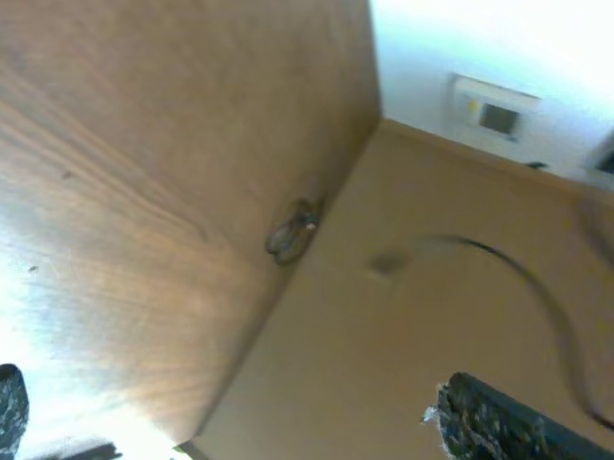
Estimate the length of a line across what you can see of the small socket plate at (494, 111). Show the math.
Physical span ≈ 12.1 cm
Edge pixels: (454, 100), (528, 122)
Apparent span = √((528 - 454)² + (122 - 100)²) = 77 px
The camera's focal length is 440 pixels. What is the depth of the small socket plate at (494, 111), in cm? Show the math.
Distance = focal length · physical span / apparent span = 440 · 12.1 / 77 = 69.1 cm
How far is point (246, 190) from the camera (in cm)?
58.6
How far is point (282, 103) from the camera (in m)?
0.558
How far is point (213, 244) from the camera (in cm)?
57.7
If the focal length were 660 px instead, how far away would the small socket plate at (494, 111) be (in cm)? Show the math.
Distance = focal length · physical span / apparent span = 660 · 12.1 / 77 = 103.7 cm
